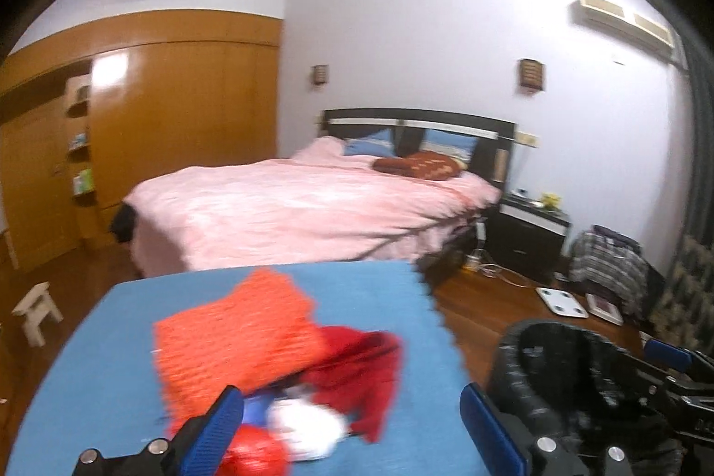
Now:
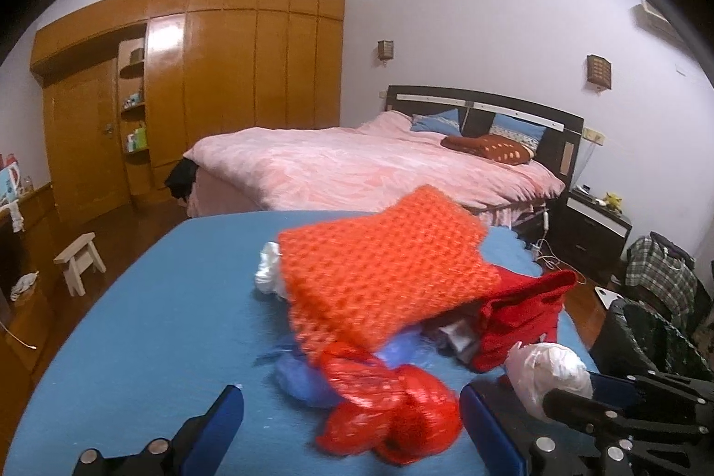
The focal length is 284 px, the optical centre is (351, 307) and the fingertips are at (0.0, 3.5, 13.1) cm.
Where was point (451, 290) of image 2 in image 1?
[277, 365]
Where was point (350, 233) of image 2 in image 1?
[201, 320]
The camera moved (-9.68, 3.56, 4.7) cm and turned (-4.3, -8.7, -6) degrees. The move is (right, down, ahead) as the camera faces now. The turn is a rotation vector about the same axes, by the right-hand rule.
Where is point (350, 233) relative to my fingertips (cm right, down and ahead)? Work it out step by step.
Same point in image 1: (201, 320)
Lens distortion: too large to triangulate
Estimated depth ~ 17.7 cm
Right of the camera = (x - centre x) * depth / focal length = (350 - 351) * 17.7 / 284 = -0.1 cm
Down from the camera = (y - centre y) * depth / focal length = (233 - 307) * 17.7 / 284 = -4.6 cm
Offset = (right, down, depth) - fingertips = (-0.1, -4.6, 17.7) - (0.0, 3.5, 13.1) = (-0.1, -8.1, 4.6) cm
Would closing now pinch that exact spot? no
